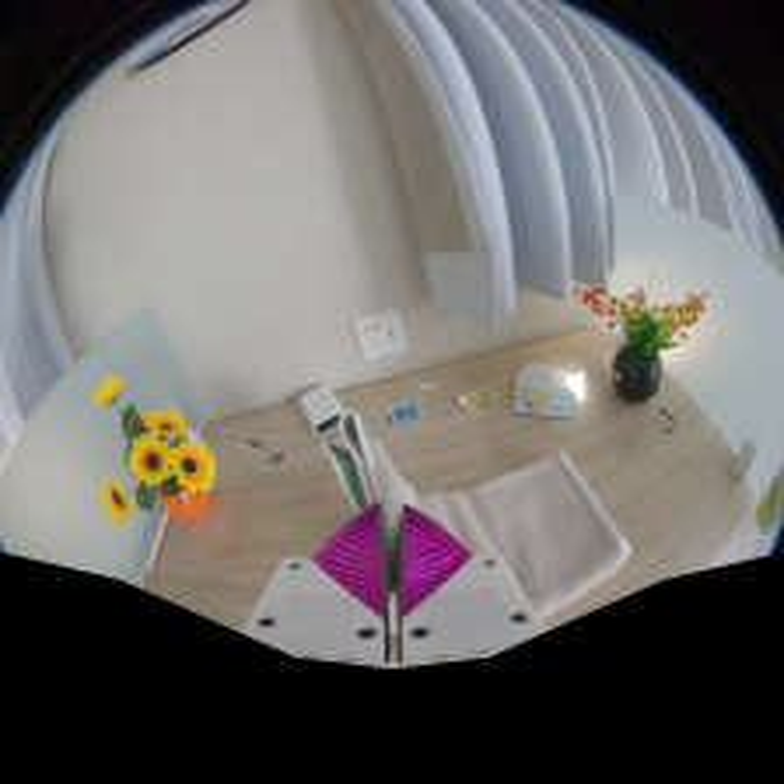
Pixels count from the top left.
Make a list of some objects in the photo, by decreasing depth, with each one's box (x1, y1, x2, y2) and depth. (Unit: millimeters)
1. white wall socket: [354, 312, 406, 360], 576 mm
2. white box: [301, 385, 346, 434], 541 mm
3. small sticker: [382, 402, 424, 427], 527 mm
4. small sticker: [458, 388, 500, 416], 512 mm
5. small sticker: [262, 448, 287, 472], 506 mm
6. orange vase: [158, 490, 210, 522], 382 mm
7. black vase: [612, 343, 662, 402], 377 mm
8. yellow sunflower: [140, 410, 189, 438], 355 mm
9. yellow sunflower: [172, 441, 217, 494], 330 mm
10. beige towel: [340, 413, 630, 616], 296 mm
11. yellow sunflower: [130, 438, 172, 486], 290 mm

